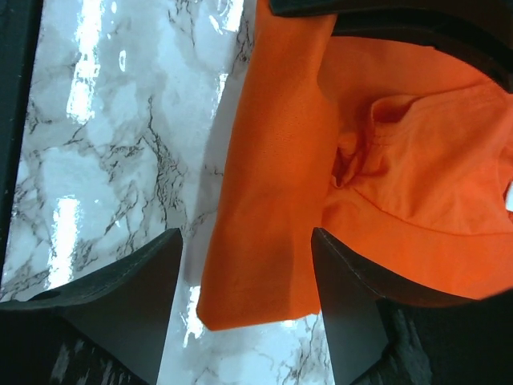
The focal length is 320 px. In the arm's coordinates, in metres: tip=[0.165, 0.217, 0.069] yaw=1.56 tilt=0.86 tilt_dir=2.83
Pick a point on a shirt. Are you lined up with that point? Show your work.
Shirt: pixel (272, 160)
Spot straight below the gripper: (241, 232)
Offset right in the image: about 0.014 m
Offset up in the image: about 0.036 m
Image right, in the arm's axes = (cos(yaw), sin(yaw)) = (cos(1.56), sin(1.56)) = (0.011, 1.000)
Image up, in the arm's axes = (-sin(yaw), cos(yaw)) = (-1.000, 0.011)
Move = offset right * image right + offset up * image up = 0.014 * (0.011, 1.000) + 0.036 * (-1.000, 0.011) = (-0.036, 0.014) m
Target = tip + move = (0.165, 0.217) + (-0.036, 0.014) = (0.129, 0.231) m
Length of the move = sqrt((-0.036)^2 + 0.014^2) = 0.039 m
Lined up (within 0.02 m)? 0.039 >= 0.02, so no
